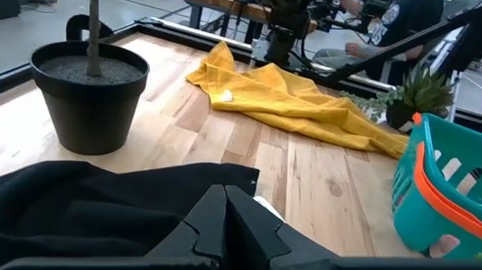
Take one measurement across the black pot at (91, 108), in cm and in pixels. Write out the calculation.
True size ~ 9.2 cm
Edge pixels: (43, 94), (136, 103)
Size in pixels = sqrt((136 - 43)**2 + (103 - 94)**2) = 93 px
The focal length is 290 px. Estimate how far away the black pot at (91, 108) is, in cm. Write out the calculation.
Depth = focal length * true size / size in pixels = 290 * 9.2 / 93 = 28.7 cm
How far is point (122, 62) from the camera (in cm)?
36.1
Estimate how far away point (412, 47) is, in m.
0.624
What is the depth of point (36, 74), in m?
0.275
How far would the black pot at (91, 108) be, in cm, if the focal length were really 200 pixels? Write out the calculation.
Depth = focal length * true size / size in pixels = 200 * 9.2 / 93 = 19.8 cm
